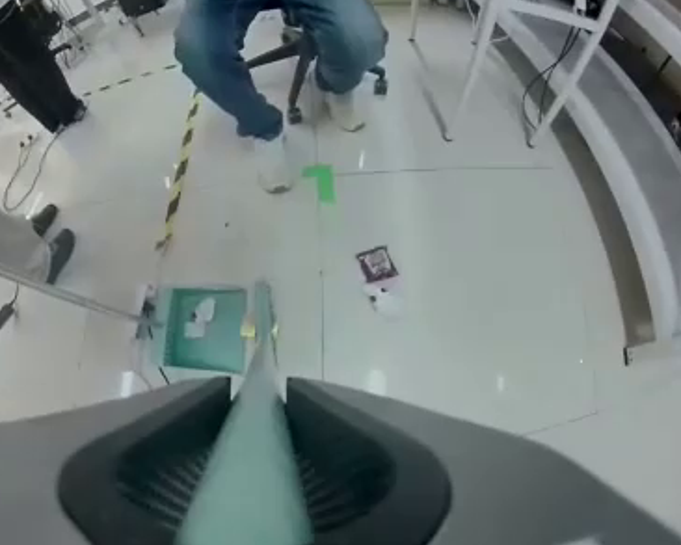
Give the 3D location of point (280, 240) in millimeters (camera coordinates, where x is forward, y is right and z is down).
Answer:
(828, -179, -95)

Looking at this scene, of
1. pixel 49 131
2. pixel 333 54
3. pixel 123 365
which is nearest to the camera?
pixel 333 54

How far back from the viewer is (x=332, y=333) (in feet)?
2.45

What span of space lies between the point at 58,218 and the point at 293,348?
1.22m

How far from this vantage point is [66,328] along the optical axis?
2.270 ft

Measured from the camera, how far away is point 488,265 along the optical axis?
0.82m

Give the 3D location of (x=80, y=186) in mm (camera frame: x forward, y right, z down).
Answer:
(896, -1174, -390)

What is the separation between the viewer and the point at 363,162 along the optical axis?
0.93m

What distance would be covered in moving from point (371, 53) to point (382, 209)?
441 millimetres

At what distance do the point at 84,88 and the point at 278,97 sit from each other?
1.62m

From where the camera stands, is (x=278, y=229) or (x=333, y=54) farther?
(x=278, y=229)

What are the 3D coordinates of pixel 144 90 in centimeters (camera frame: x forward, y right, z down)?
(111.9, -104.2, -103.7)

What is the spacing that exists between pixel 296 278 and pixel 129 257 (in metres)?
0.61

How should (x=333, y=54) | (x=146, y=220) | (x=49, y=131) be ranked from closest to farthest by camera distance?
(x=333, y=54), (x=146, y=220), (x=49, y=131)

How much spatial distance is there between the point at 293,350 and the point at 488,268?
1.948 feet

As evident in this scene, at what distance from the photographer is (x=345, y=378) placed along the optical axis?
0.71 meters

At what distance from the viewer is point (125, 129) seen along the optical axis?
3.325 ft

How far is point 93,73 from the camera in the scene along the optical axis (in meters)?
1.25

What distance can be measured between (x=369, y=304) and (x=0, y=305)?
1.56 meters

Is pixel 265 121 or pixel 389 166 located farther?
pixel 389 166

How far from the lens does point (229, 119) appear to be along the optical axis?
1004 mm

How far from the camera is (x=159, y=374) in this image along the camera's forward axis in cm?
68.1

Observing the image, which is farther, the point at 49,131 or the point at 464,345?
the point at 49,131
